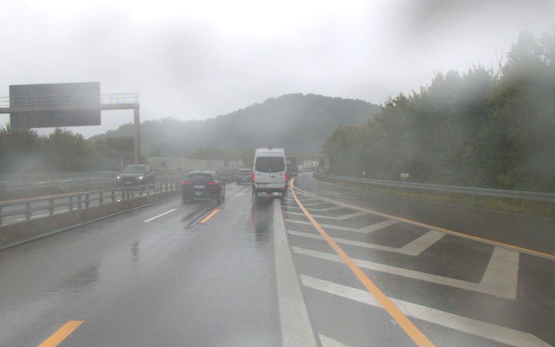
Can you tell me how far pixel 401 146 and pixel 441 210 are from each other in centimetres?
1396

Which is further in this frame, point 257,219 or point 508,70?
point 508,70

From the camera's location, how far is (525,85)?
30631mm

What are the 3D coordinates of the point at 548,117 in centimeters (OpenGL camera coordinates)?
(1314, 260, -3050)

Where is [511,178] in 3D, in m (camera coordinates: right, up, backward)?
(12.10, -0.23, -32.65)

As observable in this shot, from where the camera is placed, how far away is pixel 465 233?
15775mm

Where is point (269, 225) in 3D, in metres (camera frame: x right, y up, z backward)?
(-0.44, -2.66, -33.75)

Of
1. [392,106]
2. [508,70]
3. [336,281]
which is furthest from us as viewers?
[392,106]

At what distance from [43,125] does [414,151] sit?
3802 centimetres

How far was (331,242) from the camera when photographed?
45.2 ft

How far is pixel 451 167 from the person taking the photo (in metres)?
41.0

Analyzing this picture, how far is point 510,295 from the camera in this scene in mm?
8067

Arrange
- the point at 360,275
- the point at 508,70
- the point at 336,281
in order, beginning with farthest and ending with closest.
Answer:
the point at 508,70 → the point at 360,275 → the point at 336,281

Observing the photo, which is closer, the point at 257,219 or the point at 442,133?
the point at 257,219

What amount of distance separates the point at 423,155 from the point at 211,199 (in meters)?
23.1

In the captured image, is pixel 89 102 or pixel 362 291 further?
pixel 89 102

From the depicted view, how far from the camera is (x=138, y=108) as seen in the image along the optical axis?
63480 mm

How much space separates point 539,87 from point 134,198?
2047 cm

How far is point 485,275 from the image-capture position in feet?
31.0

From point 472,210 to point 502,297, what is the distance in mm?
22967

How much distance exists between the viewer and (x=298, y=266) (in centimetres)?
1024

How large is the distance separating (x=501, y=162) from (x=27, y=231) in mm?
27249

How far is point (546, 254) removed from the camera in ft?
39.6
